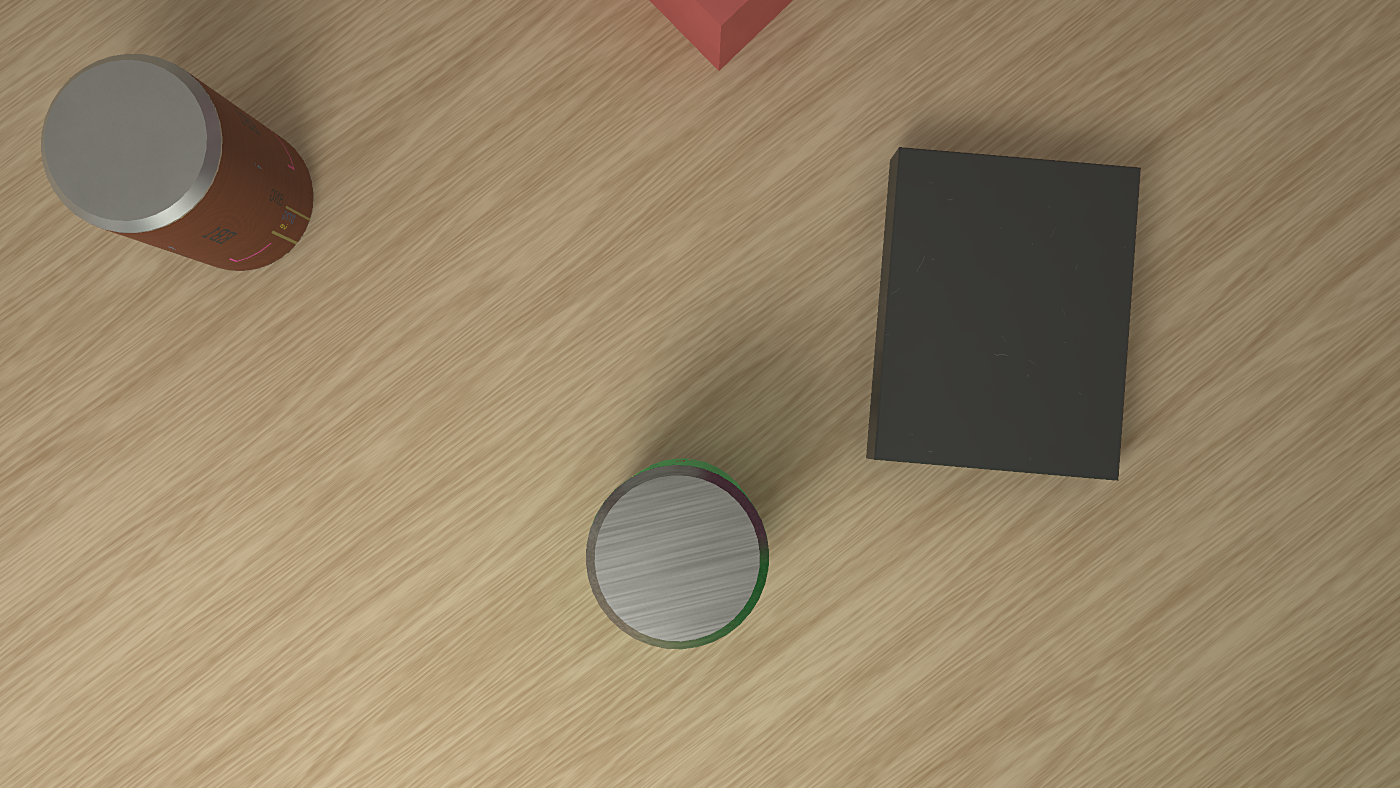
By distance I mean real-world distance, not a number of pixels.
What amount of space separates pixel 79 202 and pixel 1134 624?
1.699 ft

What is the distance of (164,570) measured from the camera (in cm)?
52.5

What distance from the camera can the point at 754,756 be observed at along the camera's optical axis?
52.2 cm

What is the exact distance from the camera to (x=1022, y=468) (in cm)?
50.0

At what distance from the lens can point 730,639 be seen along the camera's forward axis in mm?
524

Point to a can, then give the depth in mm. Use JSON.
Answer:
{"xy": [174, 165], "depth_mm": 422}

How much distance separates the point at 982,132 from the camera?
20.97 inches

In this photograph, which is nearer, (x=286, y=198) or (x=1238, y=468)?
(x=286, y=198)

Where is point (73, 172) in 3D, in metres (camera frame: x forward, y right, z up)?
(0.422, -0.254, 0.090)

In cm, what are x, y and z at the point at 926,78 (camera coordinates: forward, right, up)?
(53.4, 11.6, 16.2)

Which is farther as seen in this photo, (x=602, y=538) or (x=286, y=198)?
(x=286, y=198)

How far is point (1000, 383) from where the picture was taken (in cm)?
50.2

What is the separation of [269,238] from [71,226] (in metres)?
0.120

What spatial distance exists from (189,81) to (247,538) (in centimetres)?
22.5

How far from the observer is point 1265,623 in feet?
1.718

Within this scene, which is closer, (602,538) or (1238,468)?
(602,538)

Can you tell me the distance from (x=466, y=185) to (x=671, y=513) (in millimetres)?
221

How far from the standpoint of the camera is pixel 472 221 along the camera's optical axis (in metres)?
0.532
